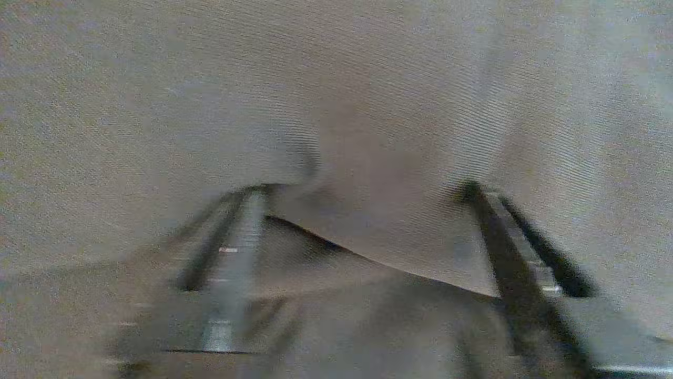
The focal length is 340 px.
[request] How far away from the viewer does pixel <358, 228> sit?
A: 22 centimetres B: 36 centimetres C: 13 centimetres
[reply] C
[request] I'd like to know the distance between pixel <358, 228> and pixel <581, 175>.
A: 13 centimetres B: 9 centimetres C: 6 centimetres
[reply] B
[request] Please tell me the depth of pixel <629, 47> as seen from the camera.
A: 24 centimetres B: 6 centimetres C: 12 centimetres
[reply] C
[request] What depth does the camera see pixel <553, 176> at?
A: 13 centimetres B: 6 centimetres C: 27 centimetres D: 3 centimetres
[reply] A
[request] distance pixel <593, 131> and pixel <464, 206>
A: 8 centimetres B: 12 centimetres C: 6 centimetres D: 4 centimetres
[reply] C
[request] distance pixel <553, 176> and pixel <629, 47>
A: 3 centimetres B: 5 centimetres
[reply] B
